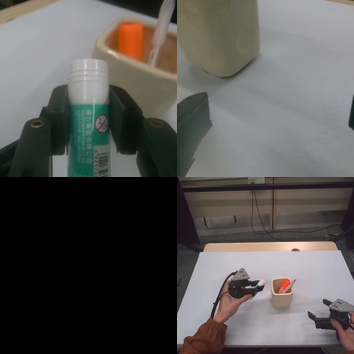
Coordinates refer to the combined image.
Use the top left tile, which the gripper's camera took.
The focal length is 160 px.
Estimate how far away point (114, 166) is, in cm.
17.0
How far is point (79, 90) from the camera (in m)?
0.082
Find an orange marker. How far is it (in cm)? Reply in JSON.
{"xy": [130, 39], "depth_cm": 16.3}
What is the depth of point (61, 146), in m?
0.072
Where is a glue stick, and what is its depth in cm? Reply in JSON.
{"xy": [88, 110], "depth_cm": 7.9}
